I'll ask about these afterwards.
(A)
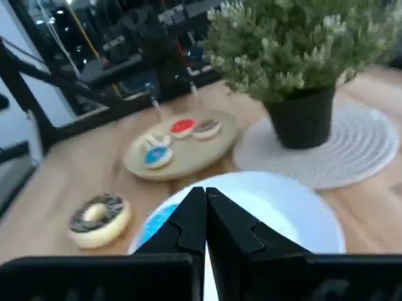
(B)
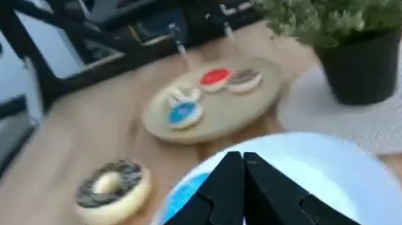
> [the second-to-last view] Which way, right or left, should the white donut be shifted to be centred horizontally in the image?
right
